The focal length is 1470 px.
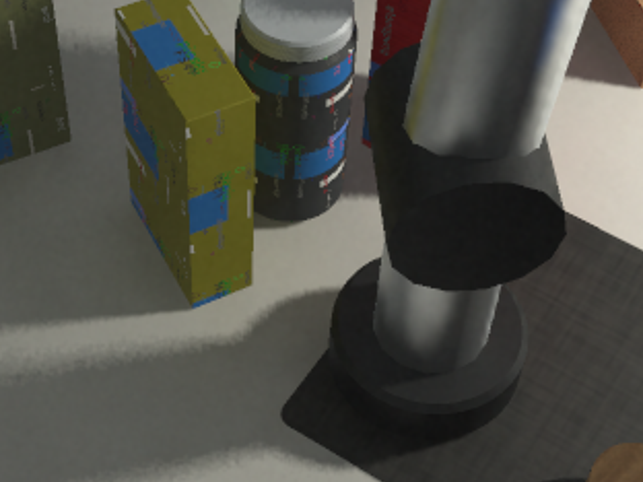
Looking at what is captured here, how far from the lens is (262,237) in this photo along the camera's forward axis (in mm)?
876

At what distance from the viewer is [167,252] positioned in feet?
2.776

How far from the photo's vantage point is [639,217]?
35.39 inches

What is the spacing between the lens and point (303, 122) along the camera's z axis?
2.642 ft

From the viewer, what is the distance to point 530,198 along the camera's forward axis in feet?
2.115

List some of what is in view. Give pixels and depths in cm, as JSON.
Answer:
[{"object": "jar", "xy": [297, 87], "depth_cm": 78.2}, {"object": "box", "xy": [188, 145], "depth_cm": 72.7}]

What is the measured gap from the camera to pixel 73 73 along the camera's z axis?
0.948 m

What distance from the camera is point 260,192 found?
0.861 meters
